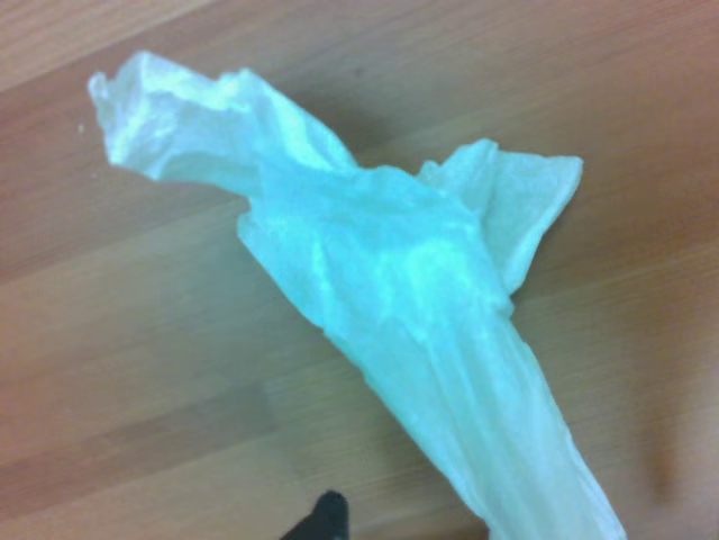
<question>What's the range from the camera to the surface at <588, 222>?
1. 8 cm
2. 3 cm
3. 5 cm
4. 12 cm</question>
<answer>4.</answer>
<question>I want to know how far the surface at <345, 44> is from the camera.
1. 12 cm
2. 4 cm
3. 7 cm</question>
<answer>1.</answer>
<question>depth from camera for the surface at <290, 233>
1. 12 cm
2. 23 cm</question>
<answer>1.</answer>
